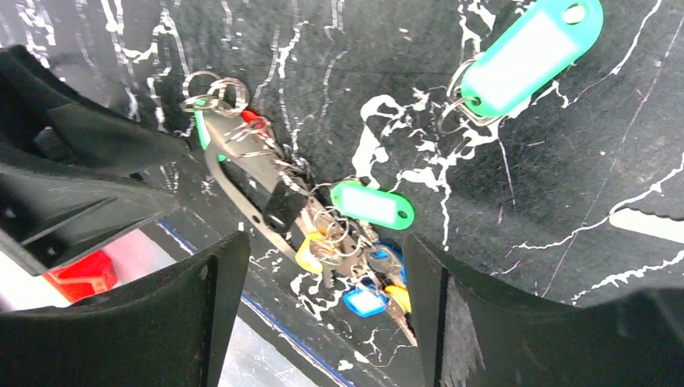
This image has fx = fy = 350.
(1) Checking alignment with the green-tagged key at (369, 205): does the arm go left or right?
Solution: Right.
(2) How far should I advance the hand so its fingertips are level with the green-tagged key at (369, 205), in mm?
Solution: Roughly 38 mm.
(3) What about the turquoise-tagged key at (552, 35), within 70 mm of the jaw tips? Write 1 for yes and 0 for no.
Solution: 0
